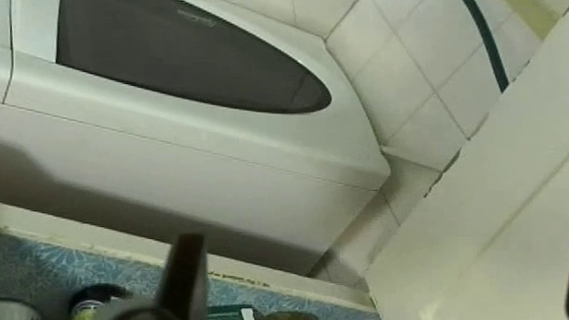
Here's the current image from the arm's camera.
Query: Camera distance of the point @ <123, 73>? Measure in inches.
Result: Around 21.5 inches.
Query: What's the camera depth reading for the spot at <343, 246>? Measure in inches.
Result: Around 29.0 inches.
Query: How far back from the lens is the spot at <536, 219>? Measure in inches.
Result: Around 19.5 inches.
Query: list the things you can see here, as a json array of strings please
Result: ["white appliance with a dark curved window", "white wall tiles", "dark green hose or cable", "blue patterned surface", "dark blurry object in the foreground", "white panel on the right"]
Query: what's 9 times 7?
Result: it's 63
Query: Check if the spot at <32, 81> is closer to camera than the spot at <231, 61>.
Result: Yes.
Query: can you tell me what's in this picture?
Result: a tilted view of a white appliance with a dark curved window on its top, next to white tiled walls, with a blue patterned surface holding a few partly visible items at the bottom.
